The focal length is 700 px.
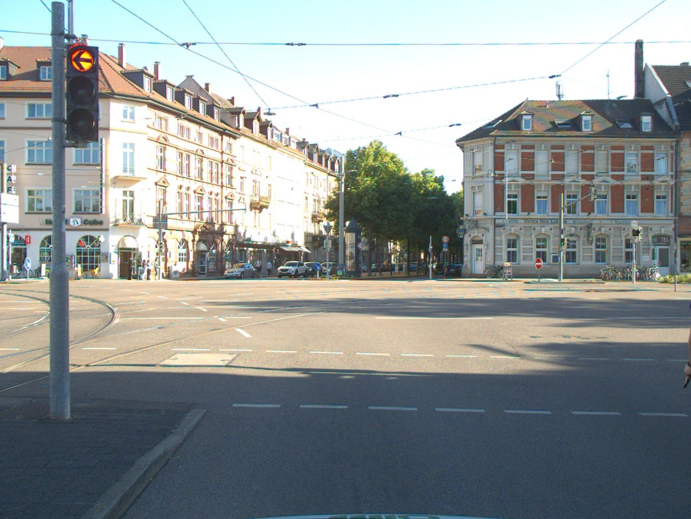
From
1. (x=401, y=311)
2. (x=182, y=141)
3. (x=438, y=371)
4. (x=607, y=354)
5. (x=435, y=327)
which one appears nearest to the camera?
(x=438, y=371)

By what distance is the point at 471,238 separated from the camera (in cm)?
5944

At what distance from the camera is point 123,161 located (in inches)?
2267

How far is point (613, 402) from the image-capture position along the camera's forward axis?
7516 millimetres

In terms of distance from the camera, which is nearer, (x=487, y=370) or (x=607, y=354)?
(x=487, y=370)

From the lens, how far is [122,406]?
6.69 metres

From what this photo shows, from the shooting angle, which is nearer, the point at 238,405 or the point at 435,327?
the point at 238,405

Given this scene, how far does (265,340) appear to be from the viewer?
1198cm

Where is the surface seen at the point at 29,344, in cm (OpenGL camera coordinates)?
(-518, -132, -1145)

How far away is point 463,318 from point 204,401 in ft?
34.6

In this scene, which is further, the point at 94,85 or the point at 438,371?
the point at 438,371

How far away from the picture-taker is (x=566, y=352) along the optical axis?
11.4 metres

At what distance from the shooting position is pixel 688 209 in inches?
2287

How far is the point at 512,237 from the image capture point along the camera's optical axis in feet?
191

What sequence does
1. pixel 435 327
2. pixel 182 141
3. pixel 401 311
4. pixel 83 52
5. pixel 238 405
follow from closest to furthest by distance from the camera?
pixel 83 52 → pixel 238 405 → pixel 435 327 → pixel 401 311 → pixel 182 141

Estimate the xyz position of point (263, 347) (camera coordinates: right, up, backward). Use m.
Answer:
(-1.31, -1.35, -11.20)

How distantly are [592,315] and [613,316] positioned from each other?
19.6 inches

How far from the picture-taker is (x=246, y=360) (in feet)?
31.8

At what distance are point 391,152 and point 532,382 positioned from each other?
62535mm

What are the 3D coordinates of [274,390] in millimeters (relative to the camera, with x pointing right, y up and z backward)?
(-795, -1390, -7761)

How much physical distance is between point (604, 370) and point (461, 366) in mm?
1967

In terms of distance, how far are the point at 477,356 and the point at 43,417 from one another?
6.51 m

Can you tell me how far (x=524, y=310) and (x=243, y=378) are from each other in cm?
1229
